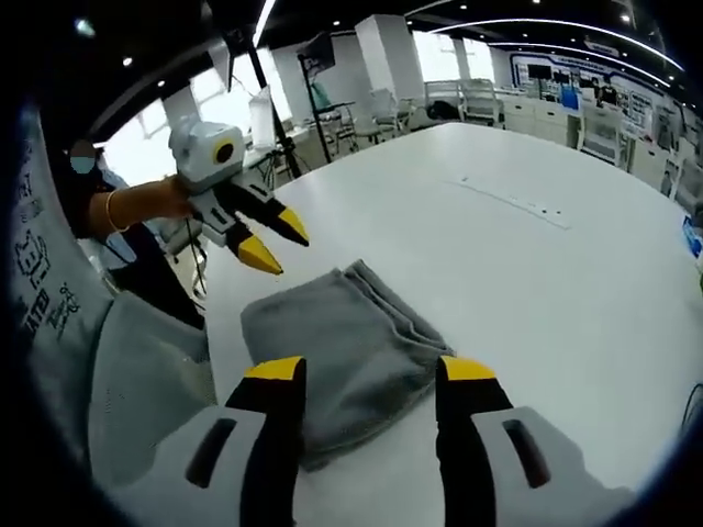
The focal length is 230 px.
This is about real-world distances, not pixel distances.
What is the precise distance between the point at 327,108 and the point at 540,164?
5.561 feet

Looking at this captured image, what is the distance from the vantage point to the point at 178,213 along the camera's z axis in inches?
8.65

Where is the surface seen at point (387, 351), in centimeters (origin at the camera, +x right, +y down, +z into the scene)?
(2.0, 8.0, 18.4)

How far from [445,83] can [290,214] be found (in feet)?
10.254

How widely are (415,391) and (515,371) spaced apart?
11.2cm

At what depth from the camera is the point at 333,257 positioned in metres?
0.376

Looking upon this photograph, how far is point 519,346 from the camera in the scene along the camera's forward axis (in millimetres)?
191

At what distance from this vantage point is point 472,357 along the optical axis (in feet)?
0.660

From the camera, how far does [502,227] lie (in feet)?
1.088

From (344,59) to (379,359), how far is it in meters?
5.475

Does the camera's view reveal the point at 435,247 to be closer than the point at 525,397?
No

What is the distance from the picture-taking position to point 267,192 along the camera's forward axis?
0.259 metres

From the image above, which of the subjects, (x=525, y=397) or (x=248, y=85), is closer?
(x=525, y=397)

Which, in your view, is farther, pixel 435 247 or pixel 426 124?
pixel 426 124

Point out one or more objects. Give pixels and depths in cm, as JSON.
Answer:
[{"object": "flush socket strip", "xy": [517, 203], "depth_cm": 36.9}]

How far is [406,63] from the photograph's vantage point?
10.893ft

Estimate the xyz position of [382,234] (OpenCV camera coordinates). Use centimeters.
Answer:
(3.2, -3.7, 39.1)

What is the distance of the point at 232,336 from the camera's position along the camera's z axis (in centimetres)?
29.3
